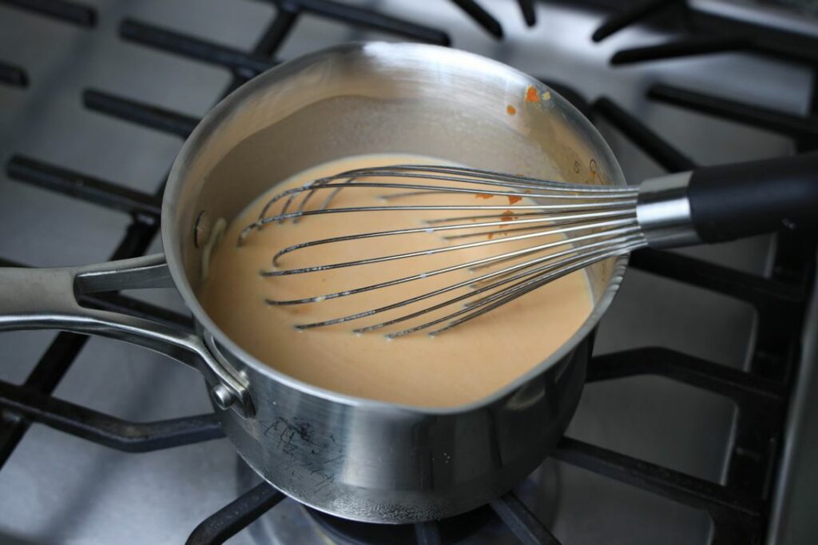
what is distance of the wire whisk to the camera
521 millimetres

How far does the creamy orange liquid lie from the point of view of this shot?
524 millimetres

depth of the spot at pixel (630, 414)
540 millimetres

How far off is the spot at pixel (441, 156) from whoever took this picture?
606 millimetres

